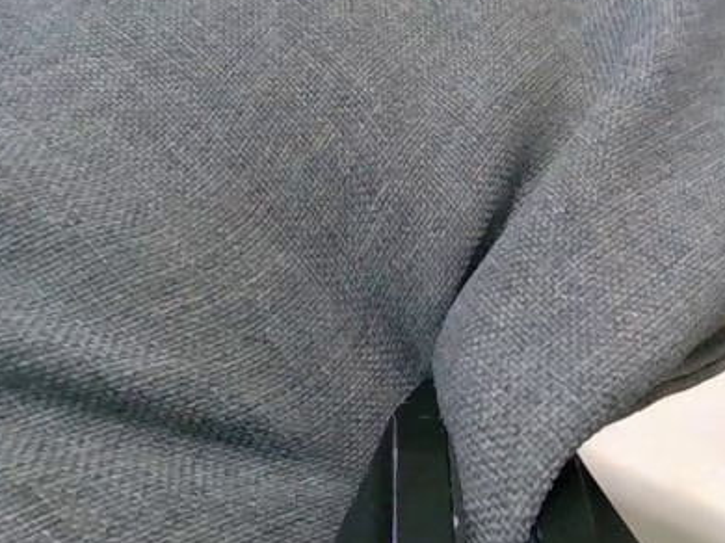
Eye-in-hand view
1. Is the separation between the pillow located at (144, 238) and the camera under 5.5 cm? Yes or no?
no
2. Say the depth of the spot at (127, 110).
10.2 cm
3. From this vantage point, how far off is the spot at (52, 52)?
10.8 cm
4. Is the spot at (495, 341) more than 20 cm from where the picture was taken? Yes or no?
no
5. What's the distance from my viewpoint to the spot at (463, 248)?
10.8 cm
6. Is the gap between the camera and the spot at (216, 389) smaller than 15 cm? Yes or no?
yes
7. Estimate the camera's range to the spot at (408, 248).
10.9 cm
